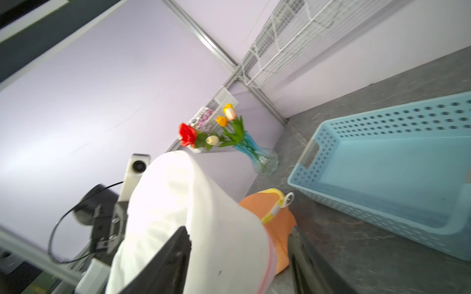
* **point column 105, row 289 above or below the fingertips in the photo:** below
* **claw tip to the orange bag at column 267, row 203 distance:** 36.2 centimeters
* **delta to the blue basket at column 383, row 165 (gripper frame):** 31.1 centimeters to the right / 11.1 centimeters down / 23.5 centimeters forward
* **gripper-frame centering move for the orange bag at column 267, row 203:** 7.8 centimeters to the right / 24.0 centimeters down
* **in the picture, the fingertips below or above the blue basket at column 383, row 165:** below
